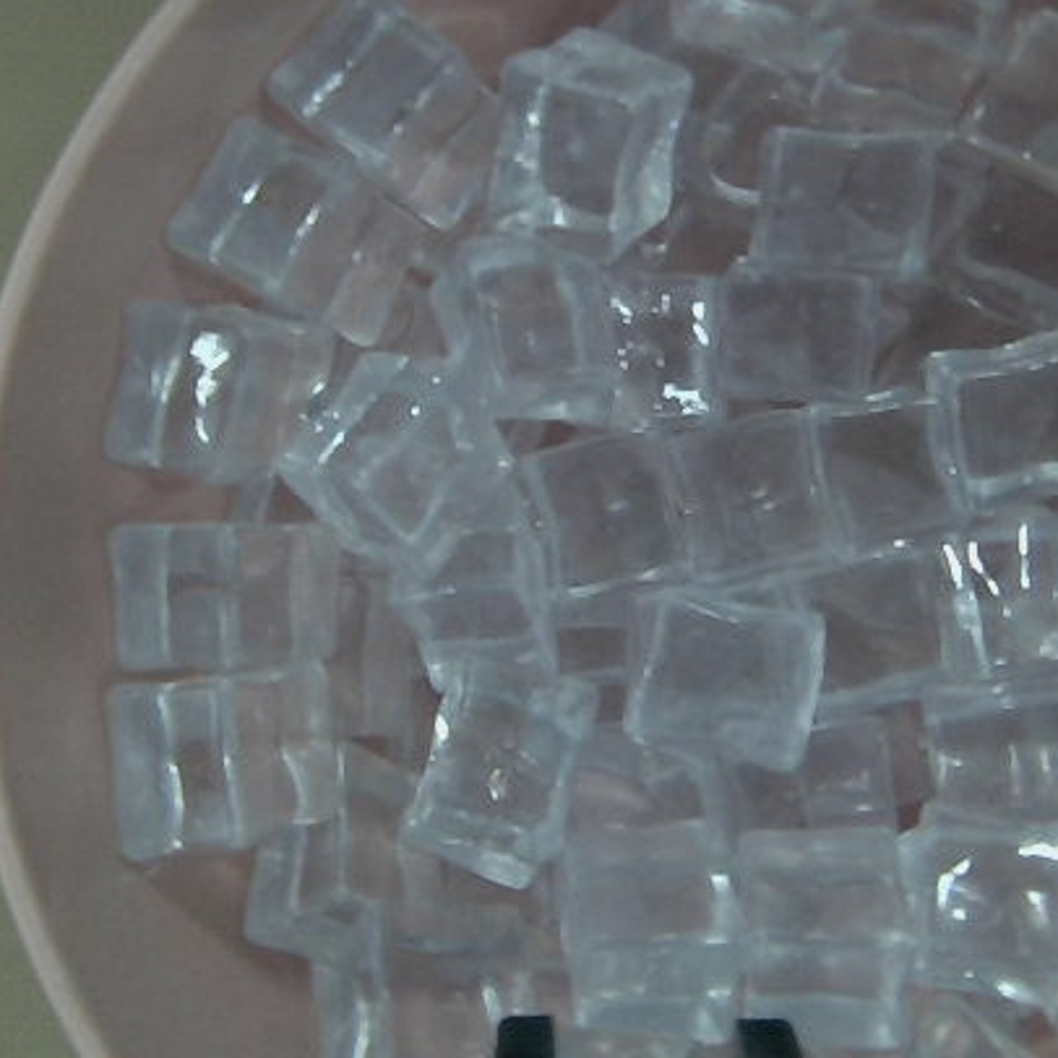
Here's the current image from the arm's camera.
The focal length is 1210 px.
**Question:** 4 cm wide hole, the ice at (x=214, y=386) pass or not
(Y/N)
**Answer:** Y.

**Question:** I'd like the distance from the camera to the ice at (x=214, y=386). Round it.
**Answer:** That's 17 cm.

